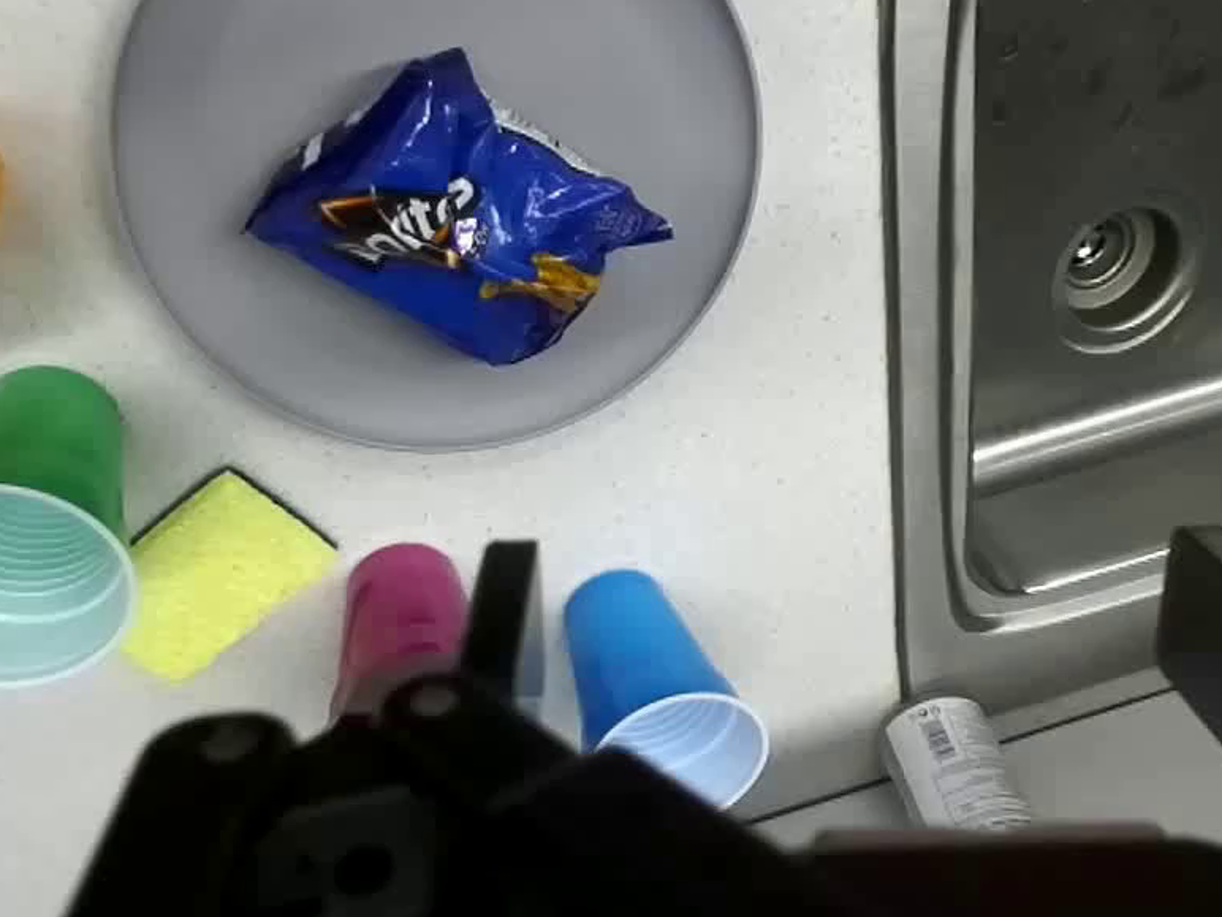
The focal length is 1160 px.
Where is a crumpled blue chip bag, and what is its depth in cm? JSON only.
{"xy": [451, 216], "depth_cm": 44.1}
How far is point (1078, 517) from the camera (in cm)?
77.8
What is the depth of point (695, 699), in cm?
53.5
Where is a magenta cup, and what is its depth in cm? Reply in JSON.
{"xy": [399, 612], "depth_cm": 53.4}
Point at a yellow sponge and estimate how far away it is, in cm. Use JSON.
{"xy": [222, 575], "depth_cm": 54.7}
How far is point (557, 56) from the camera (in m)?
0.472
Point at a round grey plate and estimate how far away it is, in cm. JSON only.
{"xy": [214, 37], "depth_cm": 43.7}
